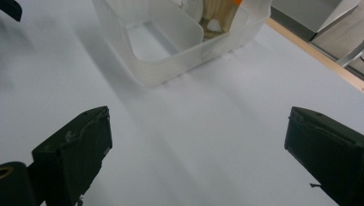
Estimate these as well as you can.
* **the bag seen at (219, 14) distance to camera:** 21.8 centimetres.
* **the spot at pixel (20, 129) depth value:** 19.4 centimetres.
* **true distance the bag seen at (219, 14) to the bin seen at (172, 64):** 8.1 centimetres.
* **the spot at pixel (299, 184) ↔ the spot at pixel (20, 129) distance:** 29.8 centimetres.
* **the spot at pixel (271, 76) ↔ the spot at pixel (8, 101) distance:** 33.5 centimetres.
